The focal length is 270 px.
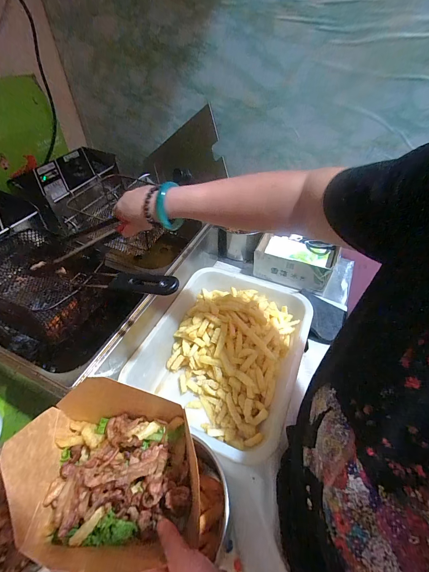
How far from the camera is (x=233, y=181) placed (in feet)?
1.265

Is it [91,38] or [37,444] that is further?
[91,38]

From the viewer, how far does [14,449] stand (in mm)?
293

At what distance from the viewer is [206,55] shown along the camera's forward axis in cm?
67.8

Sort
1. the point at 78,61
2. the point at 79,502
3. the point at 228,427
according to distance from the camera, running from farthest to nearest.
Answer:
the point at 78,61 → the point at 228,427 → the point at 79,502

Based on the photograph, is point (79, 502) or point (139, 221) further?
point (139, 221)

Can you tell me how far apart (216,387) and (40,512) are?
317mm

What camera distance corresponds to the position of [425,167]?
24.2 cm

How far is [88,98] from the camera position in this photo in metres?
0.903

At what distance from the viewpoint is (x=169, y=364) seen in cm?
60.0

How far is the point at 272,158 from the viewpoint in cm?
76.8

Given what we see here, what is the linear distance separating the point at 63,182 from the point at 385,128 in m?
0.777

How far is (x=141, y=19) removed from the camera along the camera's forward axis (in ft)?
2.240

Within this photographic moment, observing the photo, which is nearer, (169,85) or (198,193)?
(198,193)

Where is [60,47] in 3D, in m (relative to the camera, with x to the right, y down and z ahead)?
(-0.472, -0.732, 0.816)

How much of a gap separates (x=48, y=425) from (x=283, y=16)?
2.795 feet

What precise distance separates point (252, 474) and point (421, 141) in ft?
2.484

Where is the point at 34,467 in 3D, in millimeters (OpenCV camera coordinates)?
(-208, 208, 315)

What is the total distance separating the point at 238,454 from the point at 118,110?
1025 millimetres

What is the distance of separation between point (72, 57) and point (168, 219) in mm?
824

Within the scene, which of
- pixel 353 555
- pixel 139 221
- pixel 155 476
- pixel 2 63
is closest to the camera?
pixel 353 555

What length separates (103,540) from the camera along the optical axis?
1.012 feet

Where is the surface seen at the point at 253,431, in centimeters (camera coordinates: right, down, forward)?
(7.2, 26.7, 50.4)
